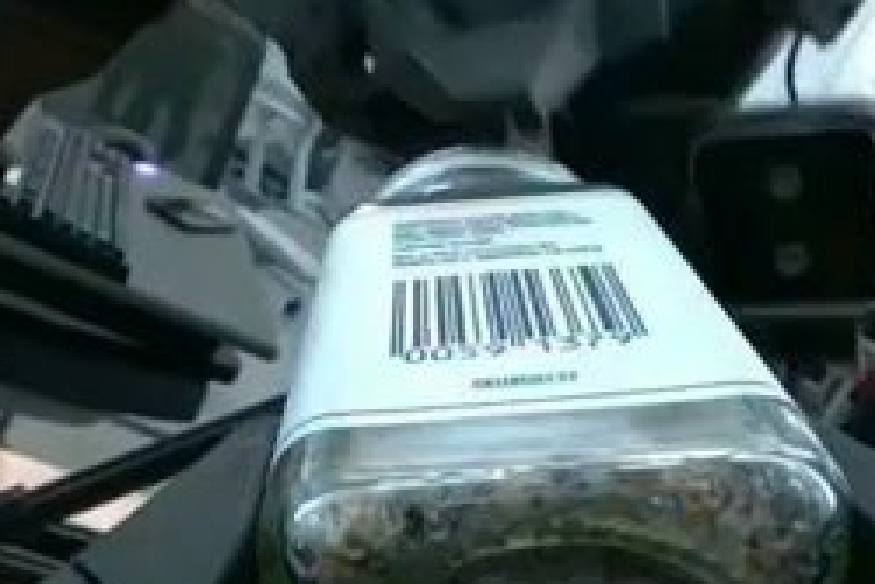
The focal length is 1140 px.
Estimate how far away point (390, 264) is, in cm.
11.9
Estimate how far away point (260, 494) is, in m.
0.09
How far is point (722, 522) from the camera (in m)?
0.08
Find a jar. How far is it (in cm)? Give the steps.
Position in the image: (558, 515)
Edges: (264, 517), (845, 517)
Size in pixels = 845 − 264 = 581 px
True size ≈ 4.2 cm
Distance = focal length × true size ÷ size in pixels = 1140 × 4.2 ÷ 581 = 8.2 cm
